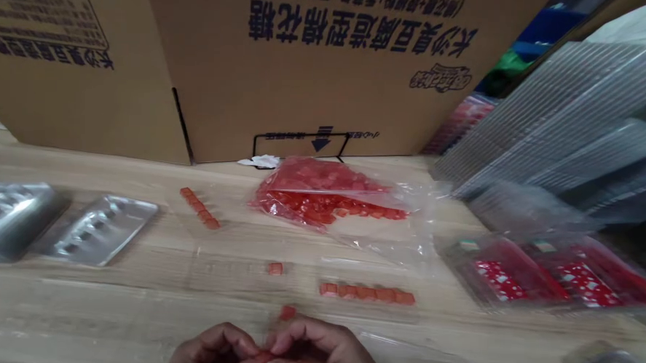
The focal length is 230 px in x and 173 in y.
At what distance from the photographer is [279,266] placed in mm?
316

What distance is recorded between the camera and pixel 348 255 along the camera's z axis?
0.38 metres

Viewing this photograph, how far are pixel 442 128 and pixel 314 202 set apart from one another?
50.1cm

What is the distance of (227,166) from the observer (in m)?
0.51

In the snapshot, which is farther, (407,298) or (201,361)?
(407,298)

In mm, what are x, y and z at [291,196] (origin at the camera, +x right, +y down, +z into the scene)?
(-58, 36, 412)

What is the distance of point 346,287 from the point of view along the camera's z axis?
0.32 metres

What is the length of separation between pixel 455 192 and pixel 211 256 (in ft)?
1.88

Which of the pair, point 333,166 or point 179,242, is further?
point 333,166

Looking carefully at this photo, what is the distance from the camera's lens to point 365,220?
0.47 meters

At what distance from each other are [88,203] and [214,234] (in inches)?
9.20

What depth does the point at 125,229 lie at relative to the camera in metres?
0.31

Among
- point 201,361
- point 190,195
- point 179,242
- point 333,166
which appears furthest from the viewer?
point 333,166

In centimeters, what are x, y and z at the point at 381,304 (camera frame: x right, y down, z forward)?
(8.3, 23.2, 32.6)

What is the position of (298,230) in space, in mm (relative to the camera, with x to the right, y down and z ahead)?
(-45, 115, 401)

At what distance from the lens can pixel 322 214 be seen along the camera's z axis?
0.44 m

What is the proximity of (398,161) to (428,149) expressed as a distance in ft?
0.50

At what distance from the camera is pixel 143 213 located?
1.118 ft

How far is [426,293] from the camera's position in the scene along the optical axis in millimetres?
367

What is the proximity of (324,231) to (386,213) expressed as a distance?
0.16m

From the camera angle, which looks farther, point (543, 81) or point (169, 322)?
point (543, 81)

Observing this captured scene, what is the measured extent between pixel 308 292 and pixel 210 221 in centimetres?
21.5

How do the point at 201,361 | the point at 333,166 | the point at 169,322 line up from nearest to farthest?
1. the point at 201,361
2. the point at 169,322
3. the point at 333,166
